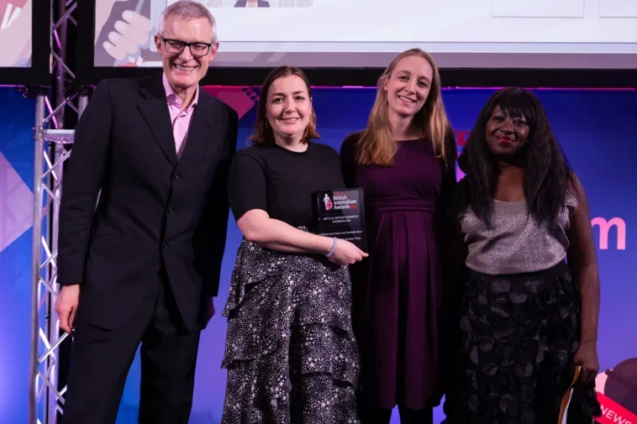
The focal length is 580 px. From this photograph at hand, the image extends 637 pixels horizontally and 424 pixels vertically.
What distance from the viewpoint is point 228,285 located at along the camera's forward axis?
348cm

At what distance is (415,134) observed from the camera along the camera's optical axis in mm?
2264

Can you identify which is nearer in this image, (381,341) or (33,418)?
(381,341)

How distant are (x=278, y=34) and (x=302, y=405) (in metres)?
1.91

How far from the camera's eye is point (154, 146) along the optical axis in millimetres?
1943

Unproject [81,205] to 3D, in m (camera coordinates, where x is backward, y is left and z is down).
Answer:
(-1.90, 0.78, -0.02)

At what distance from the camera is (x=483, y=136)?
212cm

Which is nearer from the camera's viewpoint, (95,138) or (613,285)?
(95,138)

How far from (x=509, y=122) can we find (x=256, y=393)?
127 cm

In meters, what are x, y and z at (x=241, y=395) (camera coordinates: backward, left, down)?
(-1.88, 0.25, 0.60)

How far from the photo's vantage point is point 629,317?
3272 mm

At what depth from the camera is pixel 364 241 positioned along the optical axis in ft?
6.60

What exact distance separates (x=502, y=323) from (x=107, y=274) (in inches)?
52.3

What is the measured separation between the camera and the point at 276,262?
6.26 feet

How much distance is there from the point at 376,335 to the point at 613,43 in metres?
1.99

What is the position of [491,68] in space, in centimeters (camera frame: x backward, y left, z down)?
(-291, -87, -73)

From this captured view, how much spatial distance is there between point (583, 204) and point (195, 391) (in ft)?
8.09

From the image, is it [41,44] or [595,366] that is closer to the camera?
[595,366]

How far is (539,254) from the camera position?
196cm

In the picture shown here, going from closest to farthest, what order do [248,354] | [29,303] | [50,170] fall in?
[248,354], [50,170], [29,303]

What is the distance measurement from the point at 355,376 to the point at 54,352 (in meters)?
1.96

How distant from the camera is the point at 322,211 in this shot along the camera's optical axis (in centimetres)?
194

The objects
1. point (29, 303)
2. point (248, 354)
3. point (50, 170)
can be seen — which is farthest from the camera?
point (29, 303)
